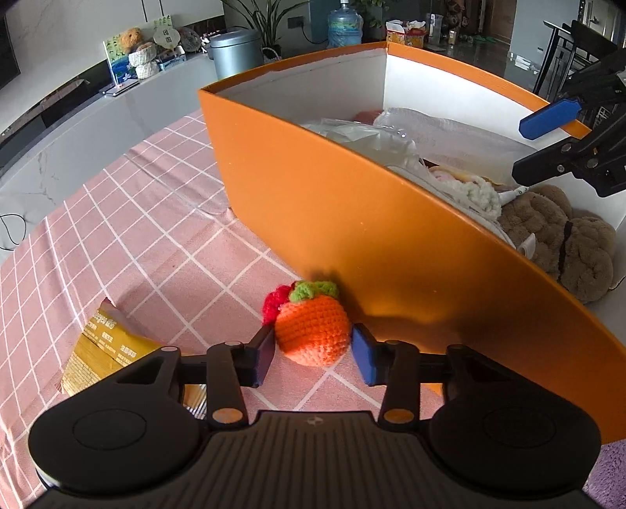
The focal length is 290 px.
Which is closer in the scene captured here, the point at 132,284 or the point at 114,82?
the point at 132,284

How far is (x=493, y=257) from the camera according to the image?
0.07m

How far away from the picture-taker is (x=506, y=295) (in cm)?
7.5

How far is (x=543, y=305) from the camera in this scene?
0.211 feet

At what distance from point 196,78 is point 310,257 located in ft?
4.85

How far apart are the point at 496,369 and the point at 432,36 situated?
356.6cm

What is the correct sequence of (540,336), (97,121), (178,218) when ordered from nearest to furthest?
(540,336) → (178,218) → (97,121)

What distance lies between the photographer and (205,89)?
0.495 ft

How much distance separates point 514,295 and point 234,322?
146 millimetres

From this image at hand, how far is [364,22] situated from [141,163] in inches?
99.24

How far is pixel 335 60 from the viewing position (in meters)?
0.21

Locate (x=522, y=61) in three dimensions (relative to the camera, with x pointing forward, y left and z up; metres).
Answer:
(2.385, -2.715, 2.618)

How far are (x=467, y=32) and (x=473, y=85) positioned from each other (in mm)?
4497

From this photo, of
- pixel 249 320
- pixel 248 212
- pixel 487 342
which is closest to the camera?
pixel 487 342

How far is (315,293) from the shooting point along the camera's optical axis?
139mm

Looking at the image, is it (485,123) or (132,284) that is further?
(485,123)

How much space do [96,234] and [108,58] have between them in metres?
1.43

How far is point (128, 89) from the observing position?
37.72 inches

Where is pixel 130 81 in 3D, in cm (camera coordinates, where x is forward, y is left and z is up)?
(101.2, 90.6, 88.6)

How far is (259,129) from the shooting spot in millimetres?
125

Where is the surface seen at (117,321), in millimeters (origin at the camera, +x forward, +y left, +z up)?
(151, 125, -38)

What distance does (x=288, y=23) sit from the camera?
155.6cm

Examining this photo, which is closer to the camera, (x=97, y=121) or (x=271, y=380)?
(x=271, y=380)
